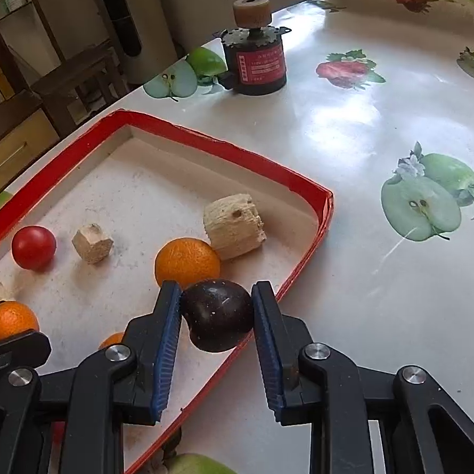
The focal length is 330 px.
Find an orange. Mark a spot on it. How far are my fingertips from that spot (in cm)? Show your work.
Where the fingertips would meet: pixel (215, 296), depth ~ 12.9 cm
Orange: pixel (185, 261), depth ~ 16.4 cm
Forward = object depth - fingertip depth = 16.4 - 12.9 = 3.5 cm
Right of the fingertips ~ -1.5 cm
Down from the fingertips ~ -0.8 cm
Distance = sqrt(forward**2 + right**2 + down**2) = sqrt(3.5**2 + (-1.5)**2 + (-0.8)**2) = 3.9 cm
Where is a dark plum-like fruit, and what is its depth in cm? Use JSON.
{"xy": [218, 311], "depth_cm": 10.7}
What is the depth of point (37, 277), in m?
0.210
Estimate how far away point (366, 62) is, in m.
0.307
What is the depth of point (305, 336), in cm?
8.8
